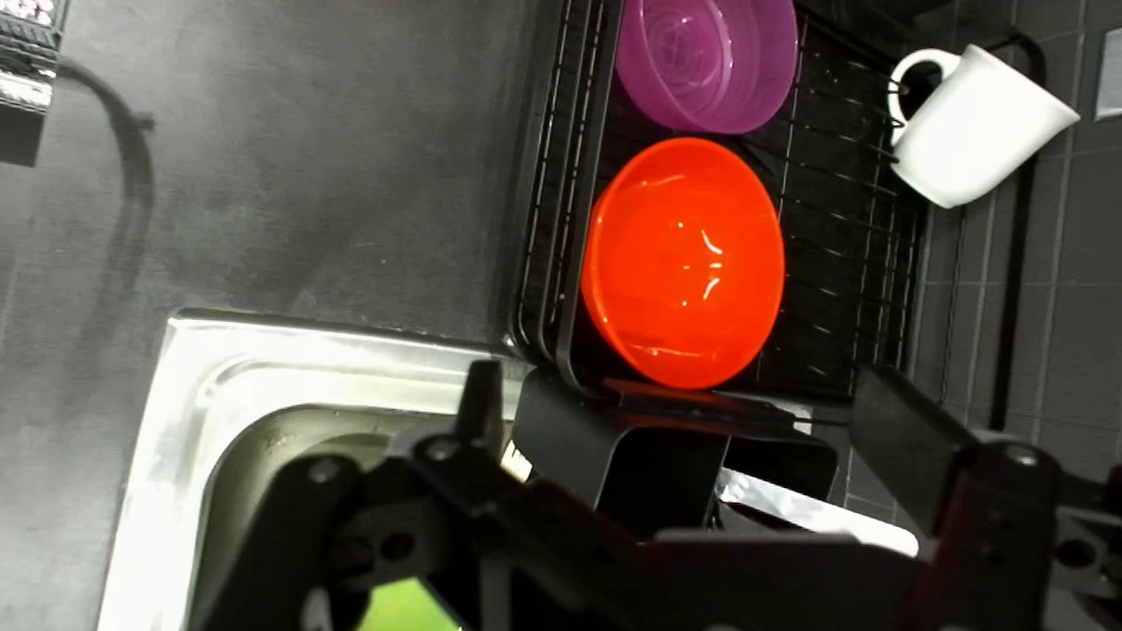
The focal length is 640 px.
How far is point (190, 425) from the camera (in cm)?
31.9
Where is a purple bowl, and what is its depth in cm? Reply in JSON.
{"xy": [714, 65], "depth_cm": 41.8}
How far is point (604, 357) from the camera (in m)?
0.37
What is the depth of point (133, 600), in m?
0.31
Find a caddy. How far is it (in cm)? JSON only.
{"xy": [569, 440], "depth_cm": 30.2}
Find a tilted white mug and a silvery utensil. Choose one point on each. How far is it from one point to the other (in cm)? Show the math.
Tilted white mug: pixel (983, 126), depth ≈ 46.5 cm
Silvery utensil: pixel (815, 511), depth ≈ 34.0 cm
Gap in the image plane ≈ 29.4 cm
Depth gap = 46.5 - 34.0 = 12.5 cm
Total distance = sqrt(gap in the image plane^2 + depth gap^2) = sqrt(29.4^2 + 12.5^2) = 31.9 cm
